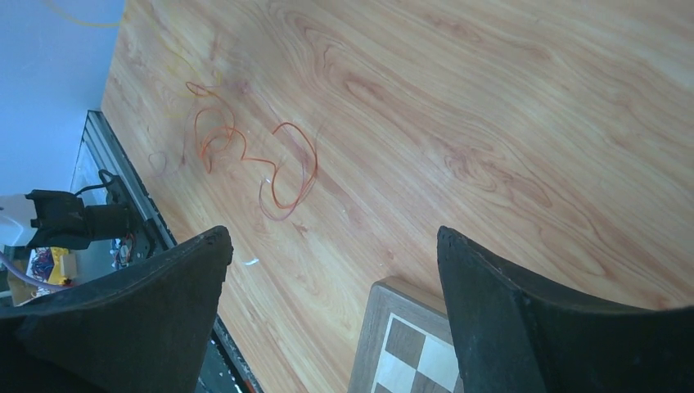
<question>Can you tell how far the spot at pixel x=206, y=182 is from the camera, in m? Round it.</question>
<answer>0.49 meters</answer>
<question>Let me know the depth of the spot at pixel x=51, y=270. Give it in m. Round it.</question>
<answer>0.86 meters</answer>
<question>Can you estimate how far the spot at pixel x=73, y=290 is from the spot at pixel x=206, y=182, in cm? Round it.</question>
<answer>43 centimeters</answer>
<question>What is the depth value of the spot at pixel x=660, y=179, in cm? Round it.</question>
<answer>20 centimeters</answer>
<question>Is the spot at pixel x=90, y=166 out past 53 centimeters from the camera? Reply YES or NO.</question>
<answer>YES</answer>
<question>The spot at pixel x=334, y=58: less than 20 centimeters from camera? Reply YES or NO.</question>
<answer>NO</answer>
